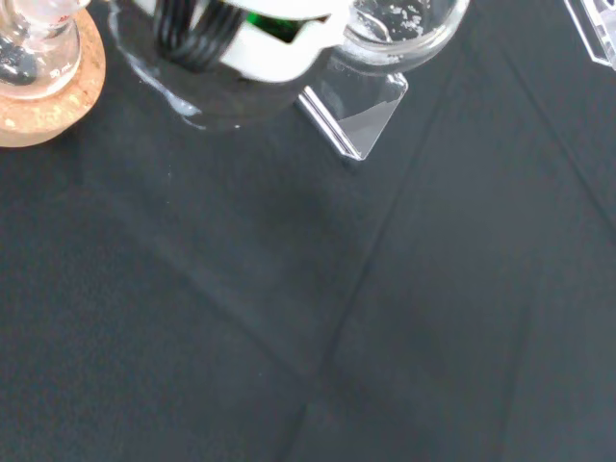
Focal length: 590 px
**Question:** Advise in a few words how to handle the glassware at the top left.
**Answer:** Grip gently; it's fragile and may roll.

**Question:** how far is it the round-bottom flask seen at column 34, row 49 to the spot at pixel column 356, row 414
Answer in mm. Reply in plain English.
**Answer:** The Euclidean distance from the round-bottom flask seen at column 34, row 49 to the spot at pixel column 356, row 414 measures 290 millimetres.

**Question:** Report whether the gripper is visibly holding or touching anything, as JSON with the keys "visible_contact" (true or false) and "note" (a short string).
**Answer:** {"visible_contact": false, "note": "No clear contact between the gripper and any object can be seen."}

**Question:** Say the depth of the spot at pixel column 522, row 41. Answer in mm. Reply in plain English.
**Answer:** Judging by eye, the spot at pixel column 522, row 41 is 620 millimetres from the camera.

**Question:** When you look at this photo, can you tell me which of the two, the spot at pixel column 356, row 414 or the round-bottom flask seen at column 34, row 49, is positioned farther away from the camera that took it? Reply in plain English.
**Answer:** Comparing how far the spot at pixel column 356, row 414 and the round-bottom flask seen at column 34, row 49 are from the camera, the farther is the spot at pixel column 356, row 414.

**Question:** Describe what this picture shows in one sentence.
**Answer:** A dark, creased cloth fills most of the view, with clear glassware, a cork support, clear plastic pieces and a blurry black-and-white device along the top edge.

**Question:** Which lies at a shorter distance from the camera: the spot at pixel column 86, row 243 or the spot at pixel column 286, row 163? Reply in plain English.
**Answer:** Out of the spot at pixel column 86, row 243 and the spot at pixel column 286, row 163, closest to the camera is the spot at pixel column 86, row 243.

